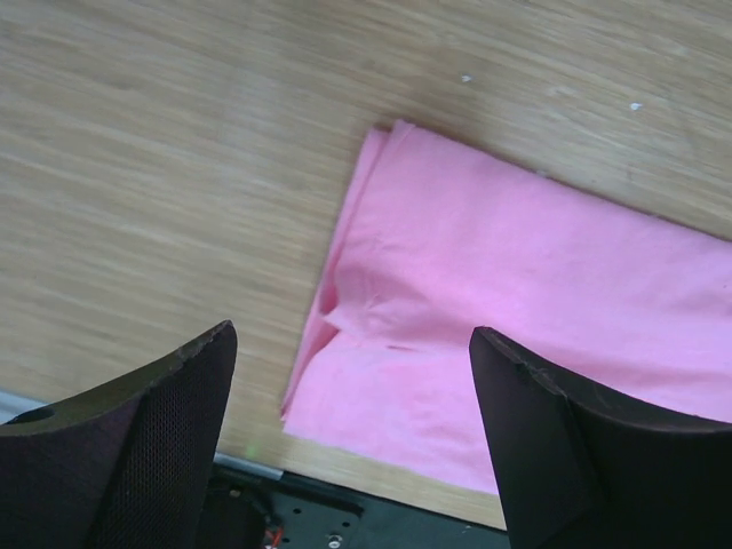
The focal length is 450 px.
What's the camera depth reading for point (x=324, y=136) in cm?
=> 22.8 cm
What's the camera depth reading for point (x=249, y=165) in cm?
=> 23.8 cm
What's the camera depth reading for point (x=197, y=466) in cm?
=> 11.0 cm
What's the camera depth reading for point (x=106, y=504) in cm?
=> 7.1 cm
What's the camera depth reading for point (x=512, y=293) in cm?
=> 26.0 cm
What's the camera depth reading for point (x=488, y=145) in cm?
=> 22.4 cm
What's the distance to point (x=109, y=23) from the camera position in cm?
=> 21.2 cm
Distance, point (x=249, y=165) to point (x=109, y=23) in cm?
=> 9.1 cm
